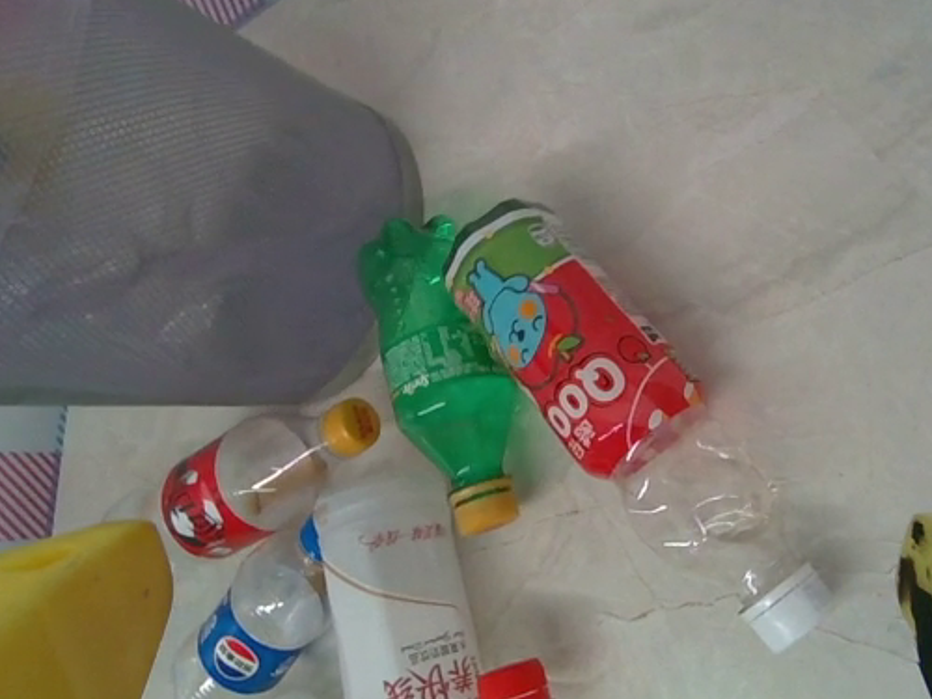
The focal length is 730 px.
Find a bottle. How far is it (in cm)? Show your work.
Position in the image: (610, 388)
Endpoints: (477, 222), (807, 631)
Size in pixels = √((807 − 477)² + (631 − 222)²) = 526 px
Physical size ≈ 20.4 cm
Distance = focal length × physical size ÷ size in pixels = 730 × 20.4 ÷ 526 = 28.3 cm
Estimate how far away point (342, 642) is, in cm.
33.6
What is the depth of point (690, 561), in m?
0.308
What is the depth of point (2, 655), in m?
0.066
